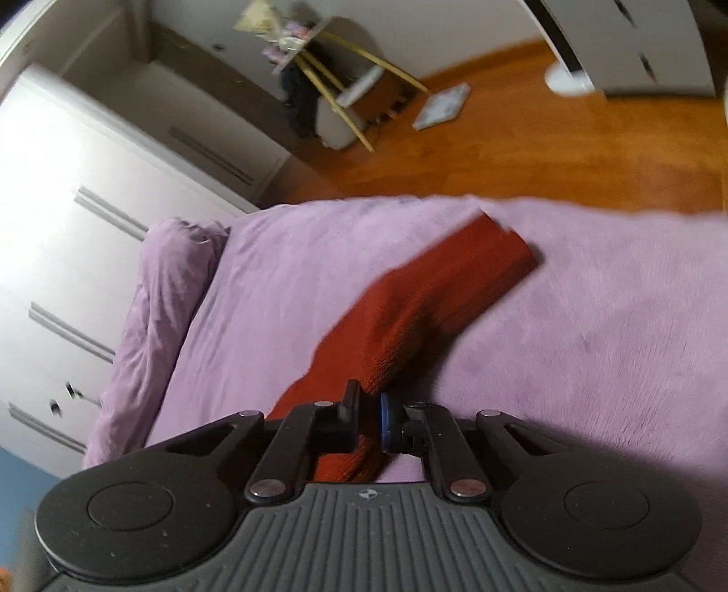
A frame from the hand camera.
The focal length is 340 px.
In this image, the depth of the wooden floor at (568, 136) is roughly 81.8 cm.
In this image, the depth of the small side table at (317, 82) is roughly 149.7 cm.
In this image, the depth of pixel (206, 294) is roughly 74.8 cm.
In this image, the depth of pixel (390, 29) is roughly 131.7 cm.
